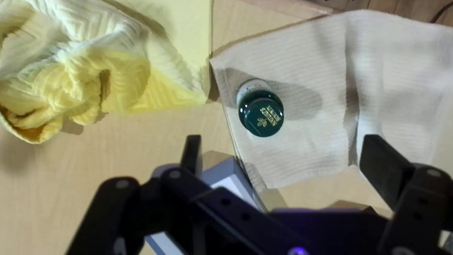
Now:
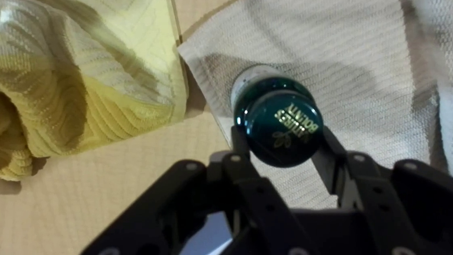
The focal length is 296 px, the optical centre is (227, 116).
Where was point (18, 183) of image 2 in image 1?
[82, 127]
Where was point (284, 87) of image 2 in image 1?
[268, 96]
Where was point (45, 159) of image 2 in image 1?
[105, 114]
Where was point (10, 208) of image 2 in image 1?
[71, 143]
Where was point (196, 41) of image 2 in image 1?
[222, 58]
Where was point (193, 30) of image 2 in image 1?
[221, 50]
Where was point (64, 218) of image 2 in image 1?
[107, 156]
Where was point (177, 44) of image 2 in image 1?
[210, 57]
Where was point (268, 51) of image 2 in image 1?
[264, 71]
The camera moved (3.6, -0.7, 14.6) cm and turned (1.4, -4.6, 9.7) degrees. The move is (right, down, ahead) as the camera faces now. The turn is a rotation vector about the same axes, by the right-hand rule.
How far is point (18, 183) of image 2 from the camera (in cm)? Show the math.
Match in image 1: (82, 127)
Lens distortion: small
Without the rotation = (82, 127) rotated by (-1.4, 4.6, -9.7) degrees = (114, 155)
Parallax in x = 114 - 18 = 96 px
Pixels from centre = 114 - 227 = -113 px
Depth = (focal length * move right - pixels from centre * move ahead) / parallax = (296 * 3.6 - (-113) * 14.6) / 96 = (1065.6 - (-1649.8)) / 96 = 2715.4 / 96 = 28.3 cm
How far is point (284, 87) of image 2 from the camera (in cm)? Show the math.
Match in image 1: (268, 96)
Lens distortion: small
Without the rotation = (268, 96) rotated by (-1.4, 4.6, -9.7) degrees = (289, 94)
Parallax in y = 94 - 87 = 7 px, too small to triangulate
Estimated depth: about 16.3 cm
